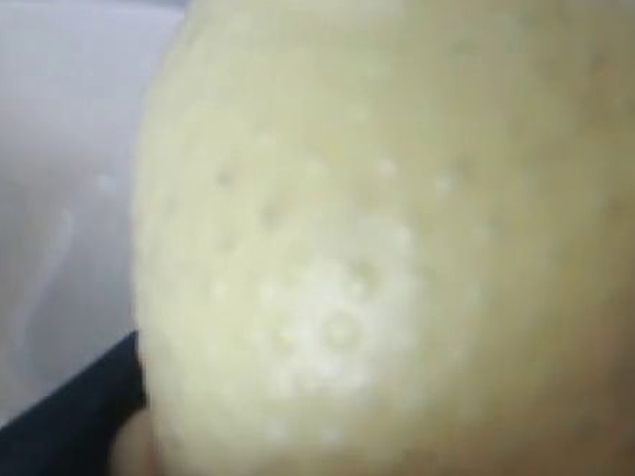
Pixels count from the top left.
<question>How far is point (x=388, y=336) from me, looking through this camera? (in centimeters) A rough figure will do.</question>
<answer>Approx. 6 cm</answer>
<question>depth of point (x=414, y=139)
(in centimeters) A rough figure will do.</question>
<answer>Approx. 6 cm</answer>
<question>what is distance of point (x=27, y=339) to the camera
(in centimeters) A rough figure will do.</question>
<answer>Approx. 43 cm</answer>
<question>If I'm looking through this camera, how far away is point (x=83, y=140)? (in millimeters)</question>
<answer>Approx. 426 mm</answer>
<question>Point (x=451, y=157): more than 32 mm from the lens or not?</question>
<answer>Yes</answer>
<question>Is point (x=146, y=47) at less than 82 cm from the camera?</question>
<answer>Yes</answer>
